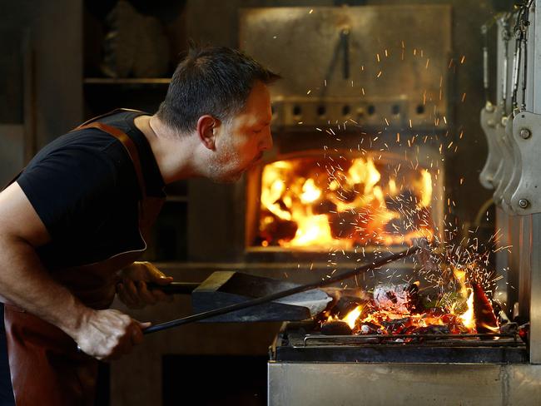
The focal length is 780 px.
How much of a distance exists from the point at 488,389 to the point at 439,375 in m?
0.16

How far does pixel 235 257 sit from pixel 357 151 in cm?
100

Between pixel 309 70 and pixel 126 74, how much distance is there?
1.15 metres

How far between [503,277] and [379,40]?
1.68 meters

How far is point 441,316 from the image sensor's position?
2.79 meters

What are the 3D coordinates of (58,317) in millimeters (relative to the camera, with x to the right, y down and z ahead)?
(-613, 331, 2246)

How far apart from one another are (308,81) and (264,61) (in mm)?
296

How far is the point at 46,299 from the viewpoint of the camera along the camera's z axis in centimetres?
224

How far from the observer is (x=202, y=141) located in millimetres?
2514

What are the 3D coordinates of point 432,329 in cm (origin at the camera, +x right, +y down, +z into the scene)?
(54, 42, 258)

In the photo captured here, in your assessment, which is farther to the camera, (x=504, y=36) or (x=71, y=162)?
(x=504, y=36)

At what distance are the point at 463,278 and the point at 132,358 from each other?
2.53 meters

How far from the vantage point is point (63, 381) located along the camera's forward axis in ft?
8.18

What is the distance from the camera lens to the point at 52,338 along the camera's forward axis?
2.46 meters

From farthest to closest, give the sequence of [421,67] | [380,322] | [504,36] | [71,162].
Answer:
1. [421,67]
2. [504,36]
3. [380,322]
4. [71,162]

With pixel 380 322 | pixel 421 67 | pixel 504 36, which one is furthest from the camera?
pixel 421 67

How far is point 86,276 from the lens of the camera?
8.16 feet

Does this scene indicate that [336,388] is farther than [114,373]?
No

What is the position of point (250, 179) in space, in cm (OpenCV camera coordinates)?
(-13, -15, 481)

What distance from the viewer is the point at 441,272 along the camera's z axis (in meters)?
2.94

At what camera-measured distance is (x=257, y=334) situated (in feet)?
15.6

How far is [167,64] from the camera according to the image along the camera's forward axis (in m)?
5.03

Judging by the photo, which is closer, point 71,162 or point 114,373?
point 71,162
